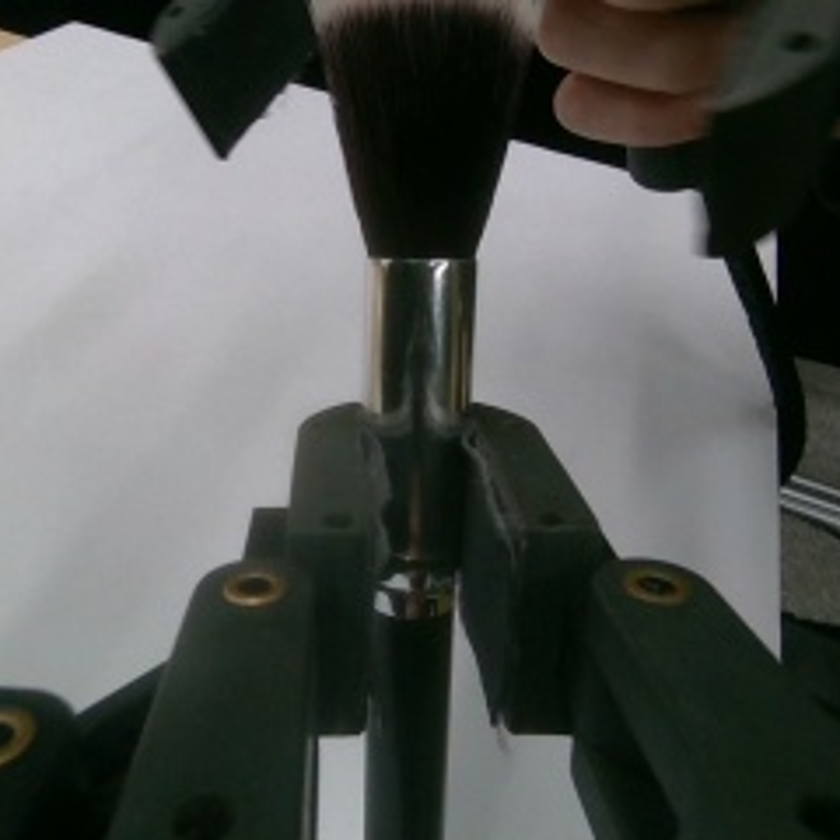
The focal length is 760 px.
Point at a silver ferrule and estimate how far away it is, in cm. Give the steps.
Location: (418, 372)
Edges: (410, 613), (423, 260)
Apparent span = sqrt((423 - 410)**2 + (613 - 260)**2) = 353 px
Real span ~ 4.2 cm
Depth = focal length * real span / apparent span = 760 * 4.2 / 353 = 9.0 cm
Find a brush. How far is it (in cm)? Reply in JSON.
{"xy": [425, 61], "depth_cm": 7.7}
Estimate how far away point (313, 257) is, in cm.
36.0
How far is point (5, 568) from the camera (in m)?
0.218
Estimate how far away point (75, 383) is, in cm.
27.8
